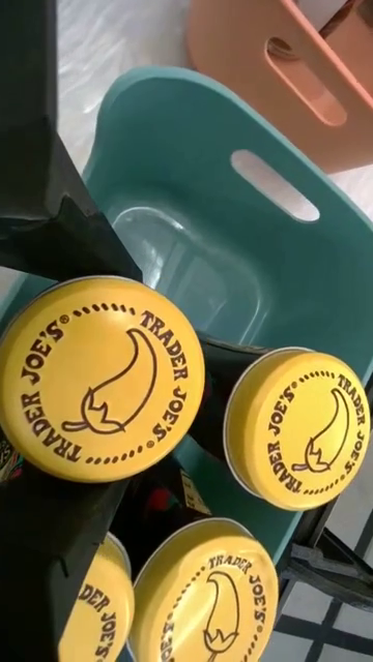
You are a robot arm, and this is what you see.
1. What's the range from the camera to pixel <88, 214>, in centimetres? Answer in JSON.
{"result_cm": 7}
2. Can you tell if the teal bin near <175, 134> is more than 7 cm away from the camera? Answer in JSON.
{"result": true}
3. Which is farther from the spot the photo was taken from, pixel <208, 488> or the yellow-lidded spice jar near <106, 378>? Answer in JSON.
{"result": "pixel <208, 488>"}
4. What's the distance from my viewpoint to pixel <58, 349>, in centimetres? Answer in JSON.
{"result_cm": 7}
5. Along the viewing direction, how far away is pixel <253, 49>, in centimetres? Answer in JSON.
{"result_cm": 14}
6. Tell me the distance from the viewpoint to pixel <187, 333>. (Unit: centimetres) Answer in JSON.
{"result_cm": 8}
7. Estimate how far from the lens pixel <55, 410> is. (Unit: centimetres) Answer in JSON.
{"result_cm": 7}
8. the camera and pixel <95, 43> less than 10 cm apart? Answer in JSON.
{"result": false}
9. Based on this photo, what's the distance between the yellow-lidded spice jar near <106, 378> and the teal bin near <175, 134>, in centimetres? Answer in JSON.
{"result_cm": 11}
